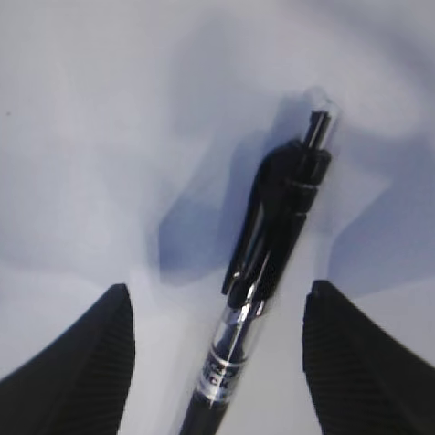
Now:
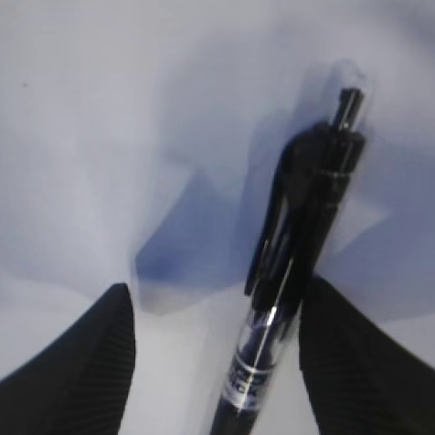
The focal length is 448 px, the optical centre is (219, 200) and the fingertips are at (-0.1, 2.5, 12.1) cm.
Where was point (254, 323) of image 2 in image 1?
[229, 319]
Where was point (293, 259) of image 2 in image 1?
[267, 261]
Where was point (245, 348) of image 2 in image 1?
[220, 343]
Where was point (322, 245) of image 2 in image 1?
[293, 247]
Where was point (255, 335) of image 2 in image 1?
[229, 331]
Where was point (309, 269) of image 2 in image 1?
[280, 268]
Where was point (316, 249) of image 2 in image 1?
[288, 251]
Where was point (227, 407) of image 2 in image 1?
[200, 399]
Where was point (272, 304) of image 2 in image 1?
[246, 302]
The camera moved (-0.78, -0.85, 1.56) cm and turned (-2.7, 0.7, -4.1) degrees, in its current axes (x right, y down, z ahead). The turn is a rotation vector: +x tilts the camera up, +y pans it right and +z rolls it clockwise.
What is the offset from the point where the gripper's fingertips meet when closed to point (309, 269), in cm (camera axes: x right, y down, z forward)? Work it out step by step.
In image 1: (280, 268)
Lens distortion: small
With the camera's turn undone = (280, 268) rotated by (2.7, -0.7, 4.1) degrees = (270, 250)
Parallax in x = 270 - 309 = -39 px
Pixels from centre = 270 - 219 = 51 px
Depth = (focal length · move right - pixels from centre · move ahead) / parallax = (448 · (-0.78) - 51 · 1.56) / (-39) = (-349.44 - 79.56) / (-39) = -429 / (-39) = 11.0 cm
Right of the camera = (x - centre x) · depth / focal length = (309 - 219) · 11.0 / 448 = 2.2 cm
Down from the camera = (y - centre y) · depth / focal length = (269 - 200) · 11.0 / 448 = 1.7 cm
From the fingertips = (right, down, depth) - fingertips = (2.2, 1.7, 11.0) - (-0.1, 2.5, 12.1) = (2.3, -0.8, -1.1) cm
Between the fingers? maybe
